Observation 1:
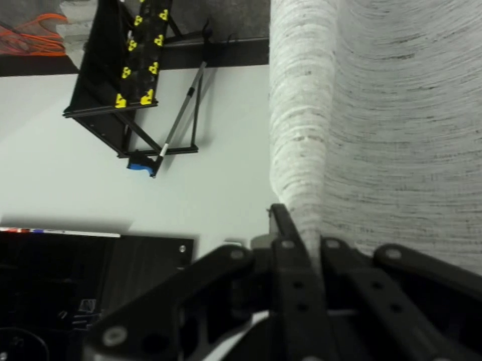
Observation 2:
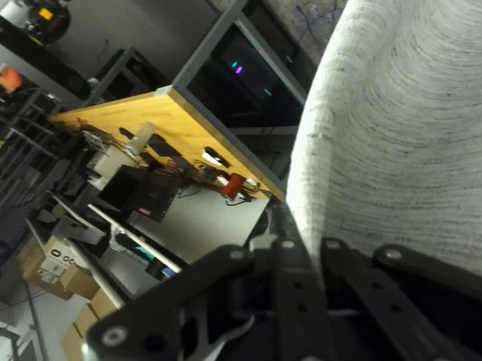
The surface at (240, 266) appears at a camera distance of 0.12 m.
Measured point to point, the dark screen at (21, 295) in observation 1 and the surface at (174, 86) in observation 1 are 1.25 m apart.
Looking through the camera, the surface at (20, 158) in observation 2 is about 3.45 m away.
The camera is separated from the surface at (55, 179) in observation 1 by 1.79 m.
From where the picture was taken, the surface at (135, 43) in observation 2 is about 2.77 m away.
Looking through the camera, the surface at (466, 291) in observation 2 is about 0.10 m away.
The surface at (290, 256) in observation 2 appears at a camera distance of 0.12 m.
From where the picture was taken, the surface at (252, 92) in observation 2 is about 2.59 m away.
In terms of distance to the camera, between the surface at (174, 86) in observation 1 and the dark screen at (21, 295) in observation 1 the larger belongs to the surface at (174, 86) in observation 1.
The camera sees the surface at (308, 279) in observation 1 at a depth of 0.10 m.
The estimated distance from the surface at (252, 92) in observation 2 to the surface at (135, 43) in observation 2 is 1.00 m.
